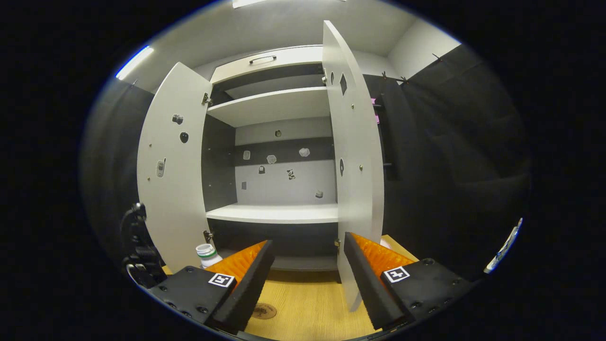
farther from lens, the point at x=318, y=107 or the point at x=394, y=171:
point at x=394, y=171
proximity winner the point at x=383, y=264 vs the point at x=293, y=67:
point at x=383, y=264
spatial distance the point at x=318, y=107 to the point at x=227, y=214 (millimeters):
586
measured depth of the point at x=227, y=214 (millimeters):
474
